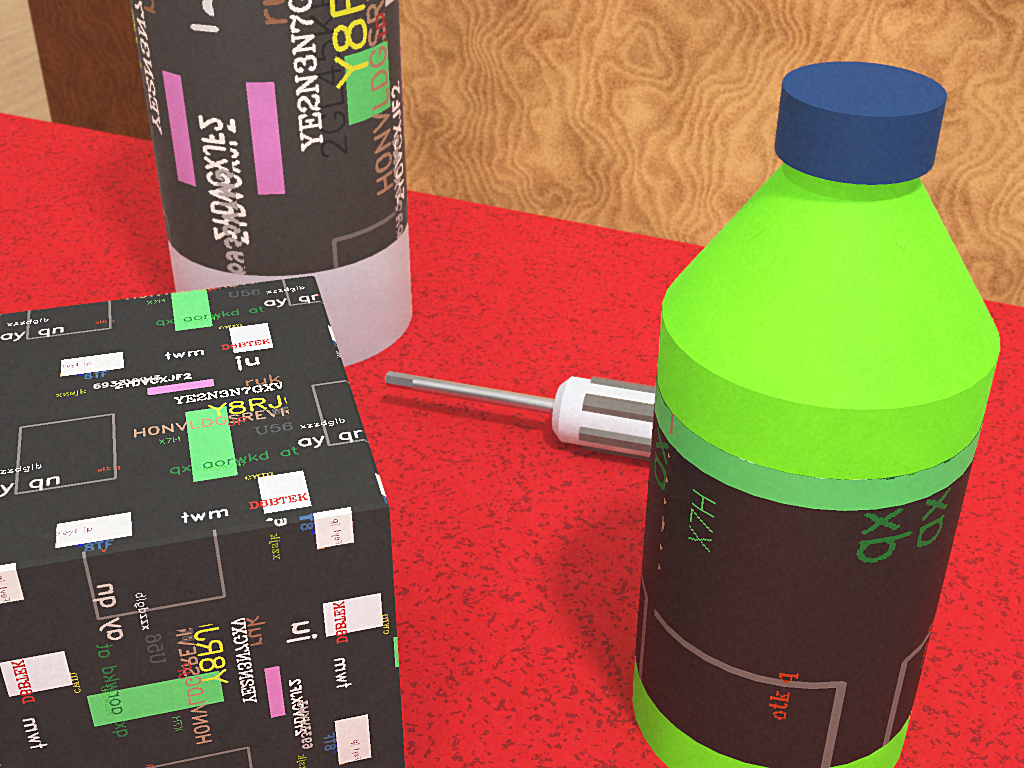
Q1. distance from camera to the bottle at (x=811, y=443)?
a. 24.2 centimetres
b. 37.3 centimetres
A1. a.

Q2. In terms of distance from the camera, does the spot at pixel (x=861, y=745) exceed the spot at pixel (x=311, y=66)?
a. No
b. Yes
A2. a.

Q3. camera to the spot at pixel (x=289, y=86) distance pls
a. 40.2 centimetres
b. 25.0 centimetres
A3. a.

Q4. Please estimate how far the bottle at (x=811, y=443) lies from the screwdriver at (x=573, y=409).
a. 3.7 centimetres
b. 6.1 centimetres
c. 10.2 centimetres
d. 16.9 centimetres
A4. d.

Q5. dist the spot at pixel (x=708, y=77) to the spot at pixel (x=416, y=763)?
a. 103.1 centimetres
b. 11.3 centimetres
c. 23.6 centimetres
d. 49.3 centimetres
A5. d.

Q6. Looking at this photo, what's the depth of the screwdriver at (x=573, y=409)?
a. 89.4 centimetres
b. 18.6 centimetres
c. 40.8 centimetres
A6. c.

